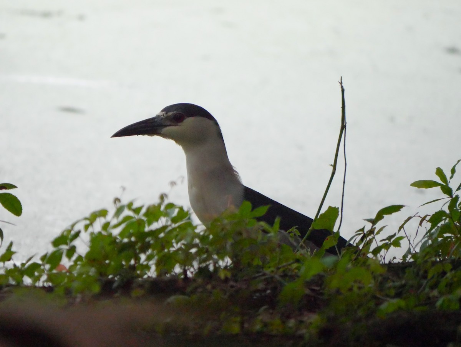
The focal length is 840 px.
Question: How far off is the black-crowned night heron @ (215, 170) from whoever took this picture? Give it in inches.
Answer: About 49.3 in.

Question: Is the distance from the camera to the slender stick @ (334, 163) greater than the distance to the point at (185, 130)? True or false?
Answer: False.

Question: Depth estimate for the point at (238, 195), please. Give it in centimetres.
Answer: About 124.3 cm.

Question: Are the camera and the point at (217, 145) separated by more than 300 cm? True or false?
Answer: False.

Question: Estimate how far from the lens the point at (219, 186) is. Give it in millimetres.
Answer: About 1243 mm.

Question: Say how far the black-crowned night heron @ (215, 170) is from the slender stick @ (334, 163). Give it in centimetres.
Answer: About 31.6 cm.

